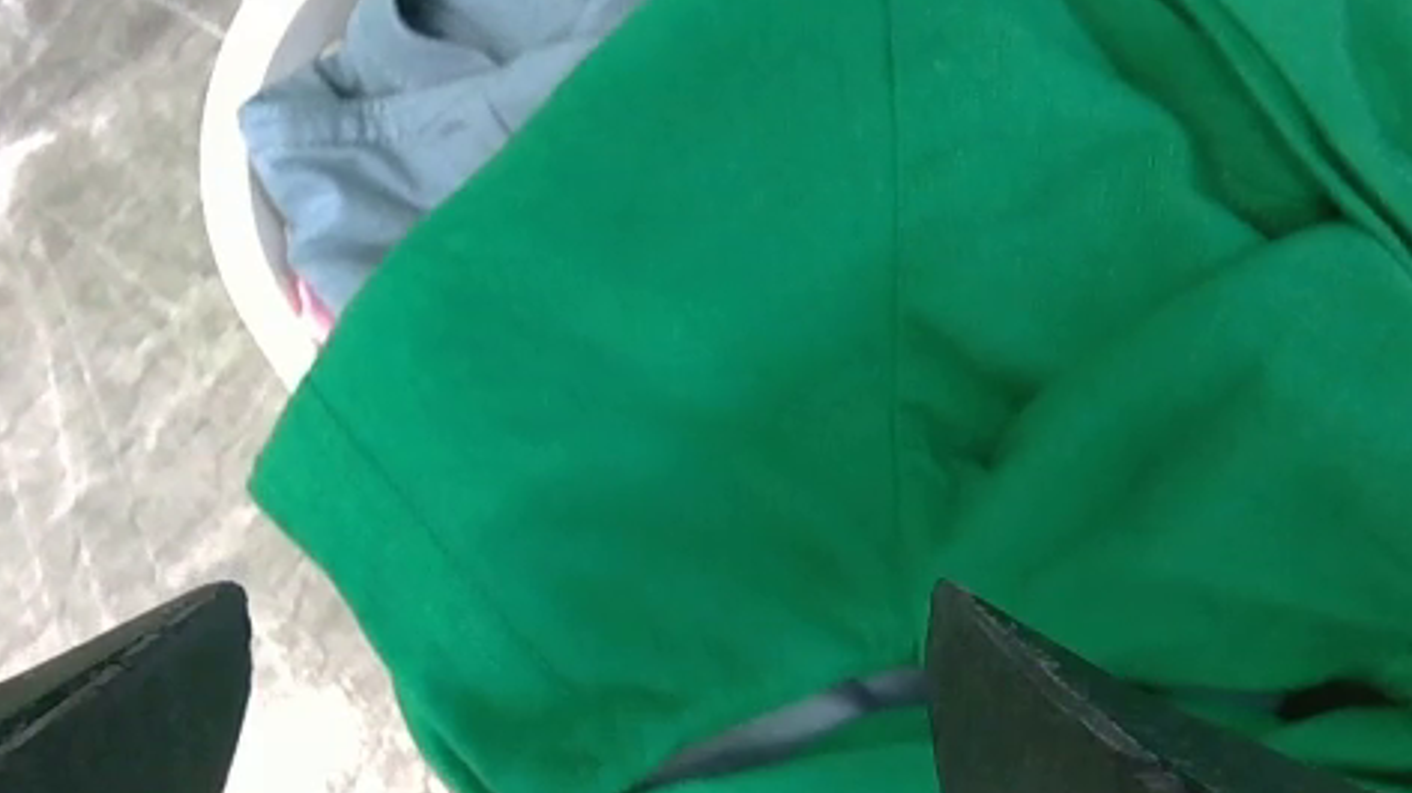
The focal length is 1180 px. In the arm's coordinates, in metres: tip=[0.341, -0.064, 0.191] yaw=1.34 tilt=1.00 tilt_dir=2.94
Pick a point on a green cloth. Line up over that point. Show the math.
Green cloth: at (1048, 225)
Spot straight below the gripper: (611, 619)
Offset right in the image ~ 0.071 m
Offset up in the image ~ 0.062 m
Image right, in the arm's axes = (cos(yaw), sin(yaw)) = (cos(1.34), sin(1.34)) = (0.229, 0.973)
Image up, in the arm's axes = (-sin(yaw), cos(yaw)) = (-0.973, 0.229)
Move = offset right * image right + offset up * image up = 0.071 * (0.229, 0.973) + 0.062 * (-0.973, 0.229) = (-0.044, 0.083) m
Target = tip + move = (0.341, -0.064) + (-0.044, 0.083) = (0.297, 0.019) m
Distance to move = sqrt((-0.044)**2 + 0.083**2) = 0.094 m
Already lined up (within 0.02 m)? 0.094 >= 0.02, so no
